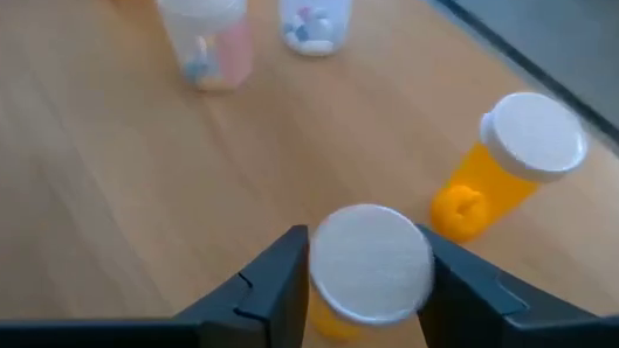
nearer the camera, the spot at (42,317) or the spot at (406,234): spot at (406,234)
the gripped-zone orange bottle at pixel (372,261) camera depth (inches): 3.1
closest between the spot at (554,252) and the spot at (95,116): spot at (554,252)
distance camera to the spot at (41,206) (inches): 11.8
